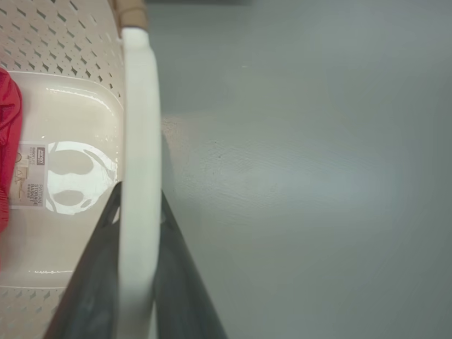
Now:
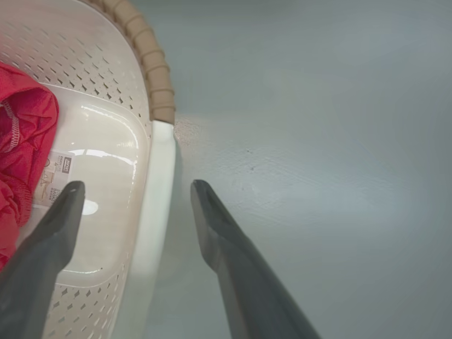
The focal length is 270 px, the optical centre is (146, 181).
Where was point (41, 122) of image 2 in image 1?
[4, 112]
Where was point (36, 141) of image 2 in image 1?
[2, 134]
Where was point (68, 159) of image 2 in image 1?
[41, 149]
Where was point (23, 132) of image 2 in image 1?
out of view
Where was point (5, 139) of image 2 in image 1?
out of view
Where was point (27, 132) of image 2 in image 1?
out of view
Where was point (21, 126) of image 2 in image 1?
out of view
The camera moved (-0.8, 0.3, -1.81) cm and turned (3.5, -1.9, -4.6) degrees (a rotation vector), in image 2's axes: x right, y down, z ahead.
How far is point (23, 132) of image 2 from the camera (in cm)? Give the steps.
Match in image 1: out of view, so can't triangulate
Estimated depth ≈ 20.3 cm
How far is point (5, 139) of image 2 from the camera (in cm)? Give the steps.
Match in image 1: out of view, so can't triangulate
Estimated depth ≈ 19.8 cm
